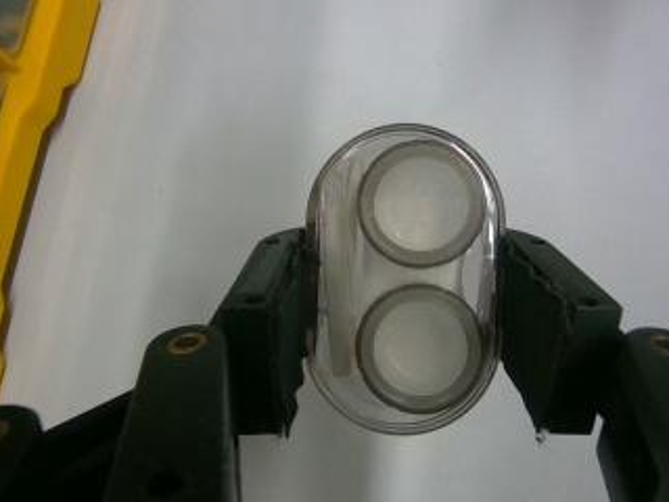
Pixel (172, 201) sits 22.1 cm from the camera.
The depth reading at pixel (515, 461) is 17.9 cm.
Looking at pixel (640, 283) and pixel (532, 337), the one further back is pixel (640, 283).
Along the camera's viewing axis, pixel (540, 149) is 20.5 cm out.
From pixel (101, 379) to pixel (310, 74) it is 17.3 cm.
